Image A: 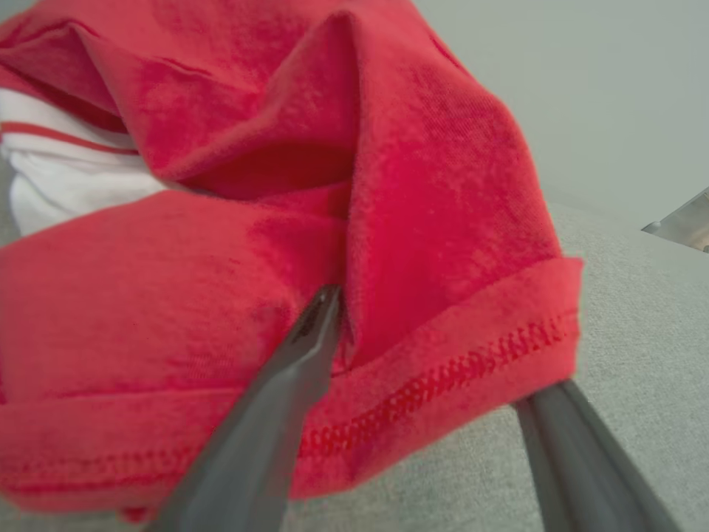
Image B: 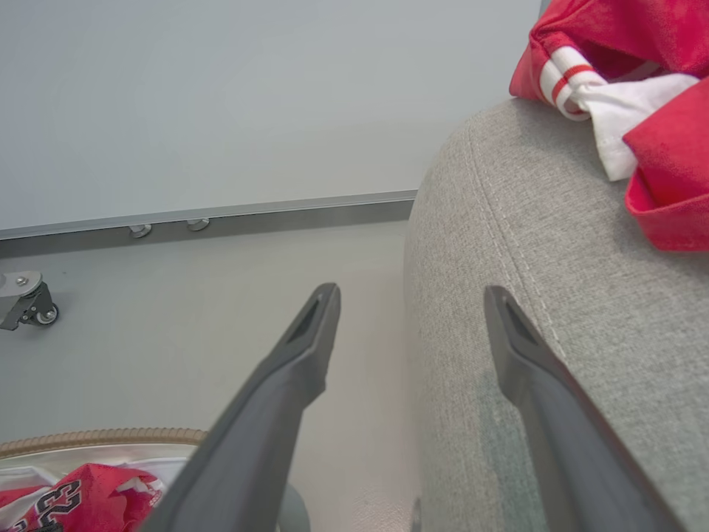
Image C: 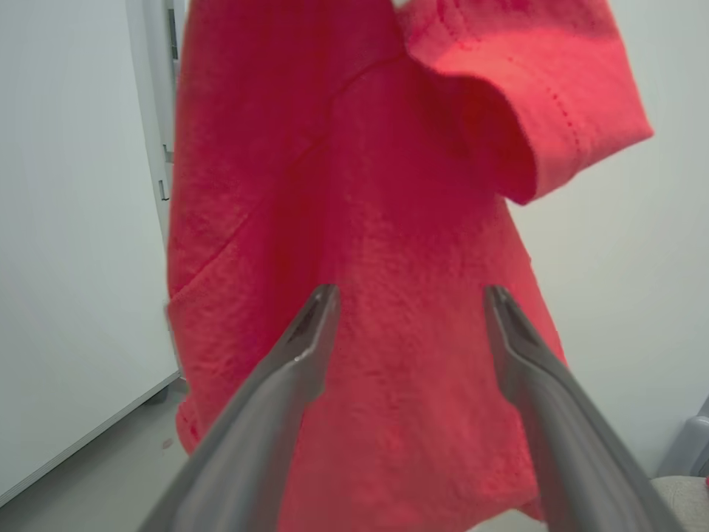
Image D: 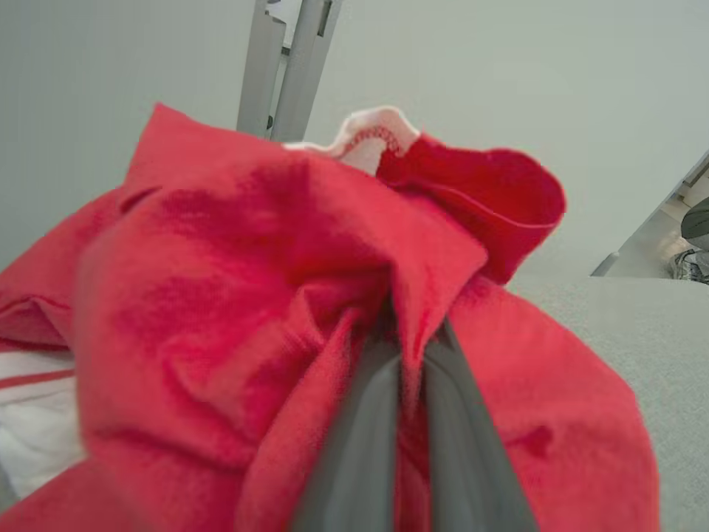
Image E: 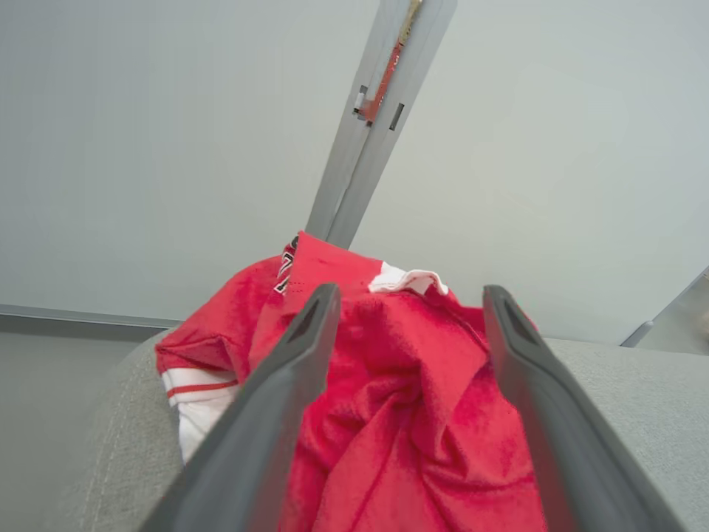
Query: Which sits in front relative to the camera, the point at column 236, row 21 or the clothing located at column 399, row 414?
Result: Should be the clothing located at column 399, row 414.
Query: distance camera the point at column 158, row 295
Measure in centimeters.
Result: About 57.9cm from the camera.
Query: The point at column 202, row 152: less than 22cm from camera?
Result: no
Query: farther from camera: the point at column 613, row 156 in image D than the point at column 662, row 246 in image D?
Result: no
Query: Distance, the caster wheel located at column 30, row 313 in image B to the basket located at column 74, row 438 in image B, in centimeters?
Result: About 36.2cm.
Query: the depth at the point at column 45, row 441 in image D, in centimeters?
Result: 13.0cm from the camera.
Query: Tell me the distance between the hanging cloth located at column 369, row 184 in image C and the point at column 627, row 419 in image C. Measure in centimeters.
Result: About 69.4cm apart.
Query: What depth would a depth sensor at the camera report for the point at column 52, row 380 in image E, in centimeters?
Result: Its depth is about 54.8cm.
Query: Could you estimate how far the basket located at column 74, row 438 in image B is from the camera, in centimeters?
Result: It's roughly 31.0cm from the lens.
